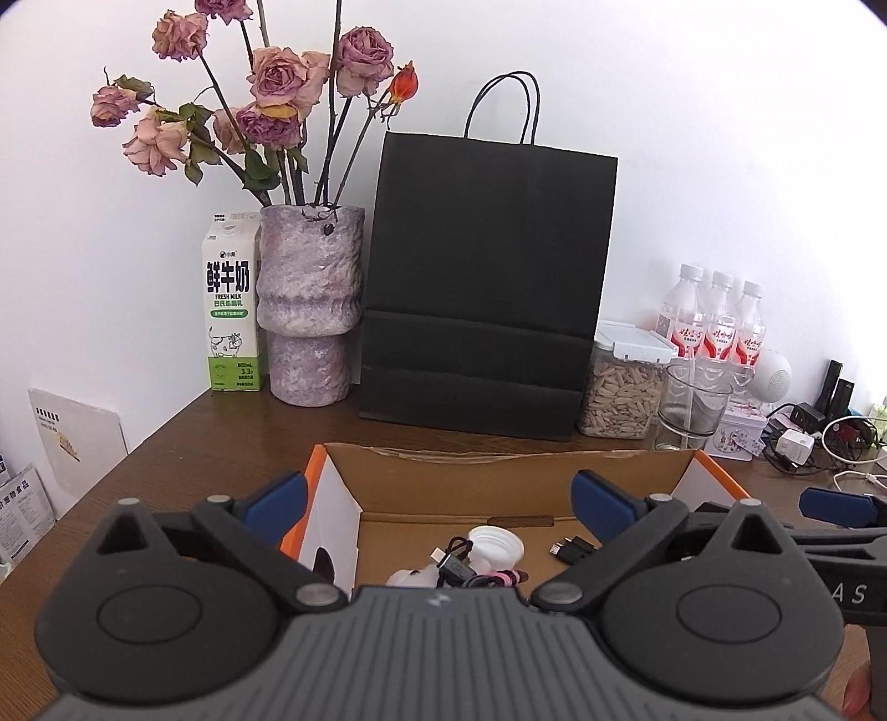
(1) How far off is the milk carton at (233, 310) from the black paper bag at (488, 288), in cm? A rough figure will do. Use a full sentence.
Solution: The black paper bag at (488, 288) and the milk carton at (233, 310) sit about 31 centimeters from each other.
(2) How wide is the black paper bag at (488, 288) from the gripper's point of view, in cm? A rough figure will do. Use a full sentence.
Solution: Side to side, the width of the black paper bag at (488, 288) is about 25 centimeters.
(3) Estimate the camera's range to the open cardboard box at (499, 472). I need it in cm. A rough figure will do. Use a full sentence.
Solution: The range from the camera to the open cardboard box at (499, 472) is 31 centimeters.
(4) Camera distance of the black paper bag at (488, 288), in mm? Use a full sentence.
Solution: From where the picture was taken, the black paper bag at (488, 288) is about 429 millimeters away.
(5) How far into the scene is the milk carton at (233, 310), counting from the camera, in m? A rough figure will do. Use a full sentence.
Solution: Looking through the camera, the milk carton at (233, 310) is about 0.47 meters away.
